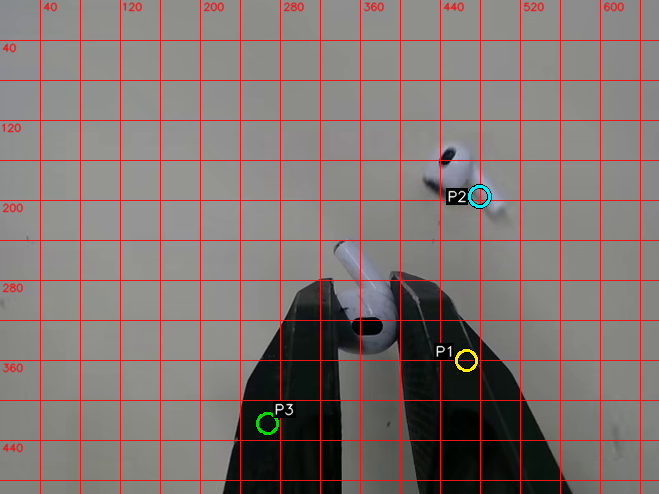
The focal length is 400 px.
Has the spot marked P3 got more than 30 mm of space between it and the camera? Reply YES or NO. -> YES.
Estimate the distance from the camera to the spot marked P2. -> The spot marked P2 sits about 134 mm away.
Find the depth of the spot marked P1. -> Roughly 67 mm.
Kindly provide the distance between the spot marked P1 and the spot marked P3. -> It comes to 34 mm.
